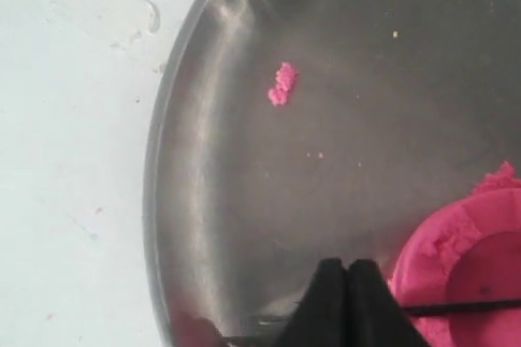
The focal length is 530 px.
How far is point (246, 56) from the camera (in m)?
0.182
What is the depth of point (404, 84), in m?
0.185
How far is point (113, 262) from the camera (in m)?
0.177
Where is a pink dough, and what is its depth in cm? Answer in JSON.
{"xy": [285, 76], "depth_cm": 18.4}
